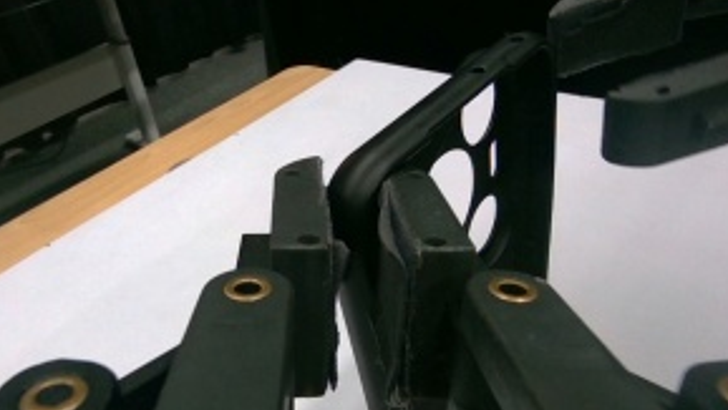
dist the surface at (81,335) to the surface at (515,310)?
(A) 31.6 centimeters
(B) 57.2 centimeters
(A) 31.6 centimeters
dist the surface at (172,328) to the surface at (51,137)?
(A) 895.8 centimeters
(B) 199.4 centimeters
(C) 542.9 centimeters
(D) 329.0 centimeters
(B) 199.4 centimeters
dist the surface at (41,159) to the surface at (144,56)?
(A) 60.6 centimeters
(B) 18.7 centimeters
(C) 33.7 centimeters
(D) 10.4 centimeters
(A) 60.6 centimeters
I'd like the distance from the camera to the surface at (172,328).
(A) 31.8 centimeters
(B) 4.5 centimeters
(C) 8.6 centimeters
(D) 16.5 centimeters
(A) 31.8 centimeters
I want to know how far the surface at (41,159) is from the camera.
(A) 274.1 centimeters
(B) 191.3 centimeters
(B) 191.3 centimeters
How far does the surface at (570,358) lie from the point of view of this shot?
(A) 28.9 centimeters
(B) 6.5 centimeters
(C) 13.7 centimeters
(B) 6.5 centimeters
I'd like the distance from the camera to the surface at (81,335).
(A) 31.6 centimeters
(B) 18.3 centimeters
(A) 31.6 centimeters
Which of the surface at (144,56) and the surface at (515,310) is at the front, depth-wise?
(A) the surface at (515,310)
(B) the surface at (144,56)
(A) the surface at (515,310)
